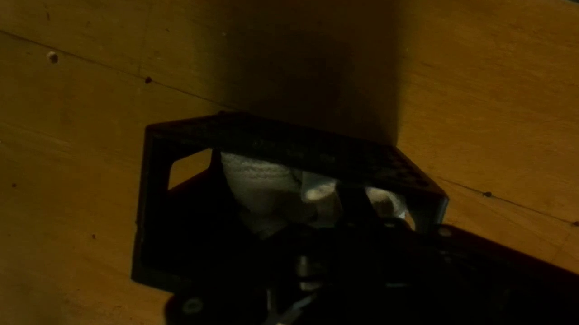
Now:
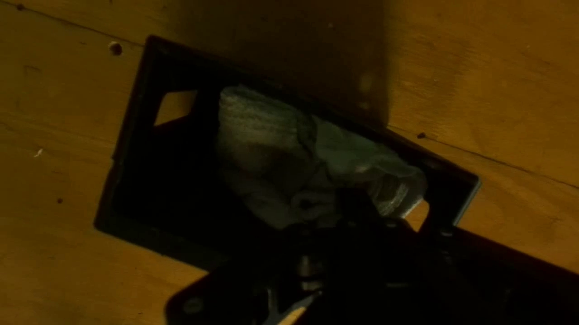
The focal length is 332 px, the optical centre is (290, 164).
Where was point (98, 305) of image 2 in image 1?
[45, 280]
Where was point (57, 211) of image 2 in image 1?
[12, 194]
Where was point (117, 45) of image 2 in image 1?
[55, 55]
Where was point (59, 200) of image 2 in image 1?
[14, 185]
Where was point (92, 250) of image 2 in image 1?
[40, 230]
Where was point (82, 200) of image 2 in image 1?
[31, 186]
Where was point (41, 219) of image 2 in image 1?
[0, 200]
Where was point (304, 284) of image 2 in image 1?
on the gripper
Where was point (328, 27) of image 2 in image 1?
[222, 37]
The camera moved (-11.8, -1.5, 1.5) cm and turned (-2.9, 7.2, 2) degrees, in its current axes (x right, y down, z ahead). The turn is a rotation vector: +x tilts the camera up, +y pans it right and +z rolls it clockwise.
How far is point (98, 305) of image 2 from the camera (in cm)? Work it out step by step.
Same point in image 1: (45, 280)
Lens distortion: small
With the camera's turn undone = (45, 280) rotated by (2.9, -7.2, -2) degrees = (-16, 283)
Disparity in x = -16 - 98 = -114 px
Pixels from centre = -16 - 290 = -306 px
Depth = (focal length × move right - pixels from centre × move ahead) / disparity = (332 × (-11.8) - (-306) × 1.5) / (-114) = (-3917.6 - (-459)) / (-114) = -3458.6 / (-114) = 30.3 cm
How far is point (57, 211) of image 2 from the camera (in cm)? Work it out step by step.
Same point in image 1: (12, 194)
Lens distortion: small
With the camera's turn undone = (12, 194) rotated by (2.9, -7.2, -2) degrees = (-65, 191)
Disparity in x = -65 - 57 = -122 px
Pixels from centre = -65 - 290 = -355 px
Depth = (focal length × move right - pixels from centre × move ahead) / disparity = (332 × (-11.8) - (-355) × 1.5) / (-122) = (-3917.6 - (-532.5)) / (-122) = -3385.1 / (-122) = 27.7 cm
